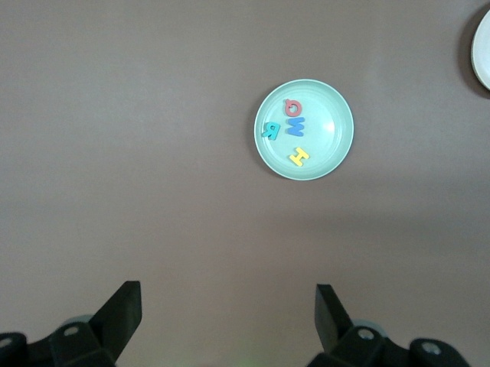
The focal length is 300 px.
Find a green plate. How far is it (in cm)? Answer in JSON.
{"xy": [303, 130], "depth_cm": 61.1}
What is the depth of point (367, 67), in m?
0.60
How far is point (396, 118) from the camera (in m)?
0.62
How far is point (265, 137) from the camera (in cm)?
60.5
